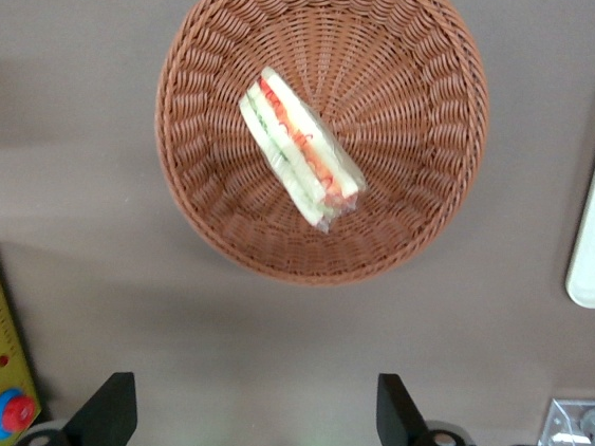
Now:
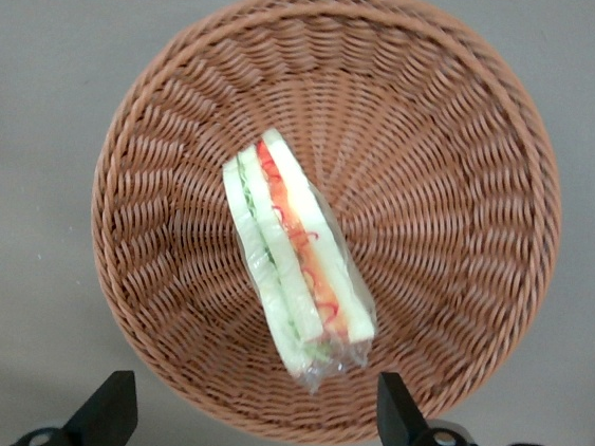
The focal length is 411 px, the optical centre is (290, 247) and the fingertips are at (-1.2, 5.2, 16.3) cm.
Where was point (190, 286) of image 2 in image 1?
[236, 196]
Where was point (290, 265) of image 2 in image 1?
[297, 159]
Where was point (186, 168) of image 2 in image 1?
[212, 110]
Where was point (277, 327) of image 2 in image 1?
[298, 198]
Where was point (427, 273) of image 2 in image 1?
[403, 146]
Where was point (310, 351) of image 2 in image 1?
[320, 209]
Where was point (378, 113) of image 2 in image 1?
[342, 34]
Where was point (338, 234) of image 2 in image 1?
[327, 131]
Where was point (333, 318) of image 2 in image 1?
[330, 185]
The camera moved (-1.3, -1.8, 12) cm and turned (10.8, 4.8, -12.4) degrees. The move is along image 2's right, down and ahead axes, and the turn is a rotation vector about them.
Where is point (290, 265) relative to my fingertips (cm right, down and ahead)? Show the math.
Match in image 1: (297, 159)
Lens distortion: small
With the camera's turn undone = (297, 159) rotated by (-10.8, -4.8, 12.4) degrees = (273, 237)
Disparity in y = 237 - 265 = -28 px
Pixels from centre = 237 - 247 = -10 px
Depth = (focal length · move down - pixels from centre · move ahead) / disparity = (411 · (-1.8) - (-10) · 12) / (-28) = (-739.8 - (-120)) / (-28) = -619.8 / (-28) = 22.1 cm
Right of the camera = (x - centre x) · depth / focal length = (290 - 290) · 22.1 / 411 = 0.0 cm
Down from the camera = (y - centre y) · depth / focal length = (265 - 247) · 22.1 / 411 = 1.0 cm
From the fingertips = (right, down, depth) - fingertips = (0.0, 1.0, 22.1) - (-1.2, 5.2, 16.3) = (1.2, -4.2, 5.8) cm
Between the fingers? no
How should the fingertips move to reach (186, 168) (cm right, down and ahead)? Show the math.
Match in image 1: (212, 110)
Lens distortion: small
With the camera's turn undone = (212, 110) rotated by (-10.8, -4.8, 12.4) degrees = (203, 173)
Disparity in x = 203 - 186 = 17 px
Pixels from centre = 203 - 290 = -87 px
Depth = (focal length · move right - pixels from centre · move ahead) / disparity = (411 · (-1.3) - (-87) · 12) / 17 = (-534.3 - (-1044)) / 17 = 509.7 / 17 = 30.0 cm
Right of the camera = (x - centre x) · depth / focal length = (186 - 290) · 30.0 / 411 = -7.6 cm
Down from the camera = (y - centre y) · depth / focal length = (168 - 247) · 30.0 / 411 = -5.8 cm
From the fingertips = (right, down, depth) - fingertips = (-7.6, -5.8, 30.0) - (-1.2, 5.2, 16.3) = (-6.4, -11.0, 13.7) cm
Between the fingers? no
